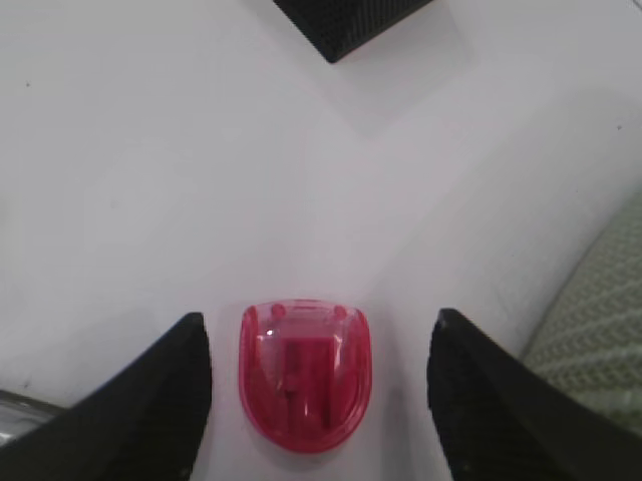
The breadth of the red pencil sharpener near column 303, row 374 is about 3.7 cm.
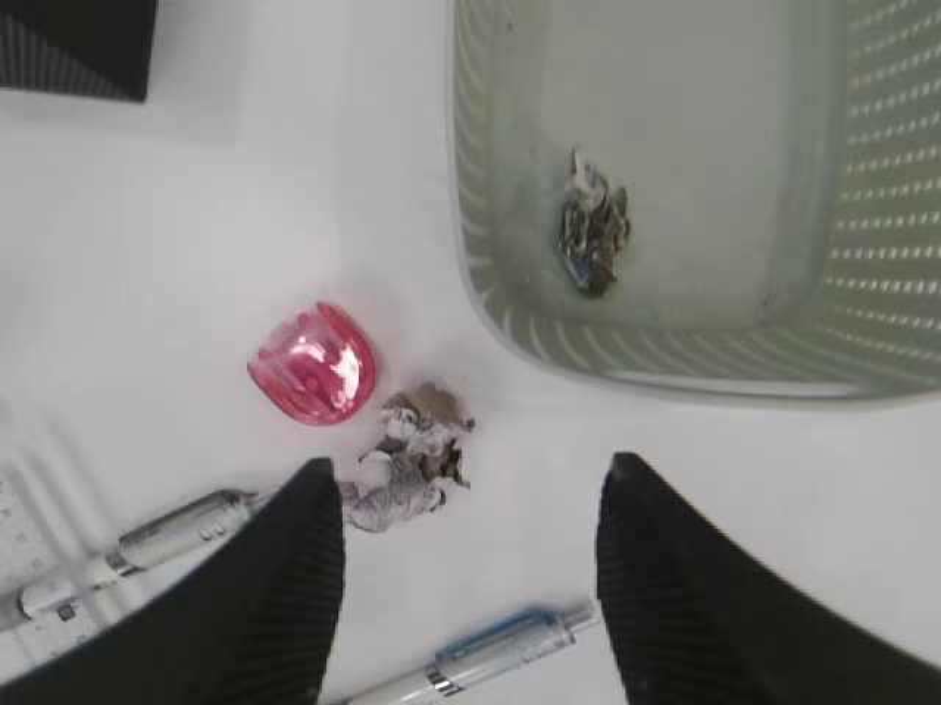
The breadth of the pink pencil sharpener near column 312, row 366 is about 4.0 cm.
